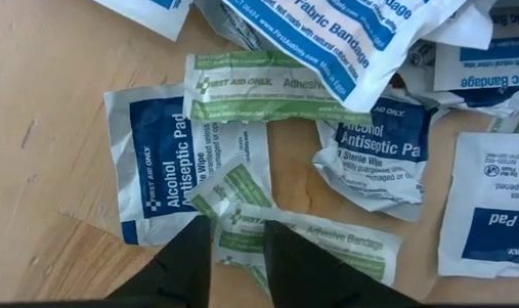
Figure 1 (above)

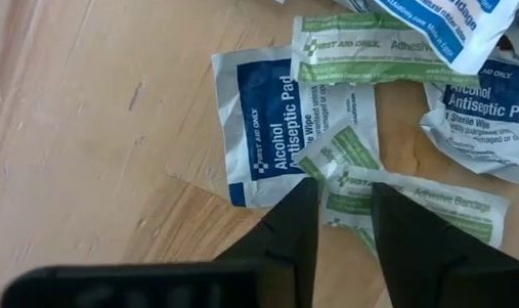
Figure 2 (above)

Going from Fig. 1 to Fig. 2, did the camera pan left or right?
left
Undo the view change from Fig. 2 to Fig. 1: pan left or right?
left
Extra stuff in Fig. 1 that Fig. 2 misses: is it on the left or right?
right
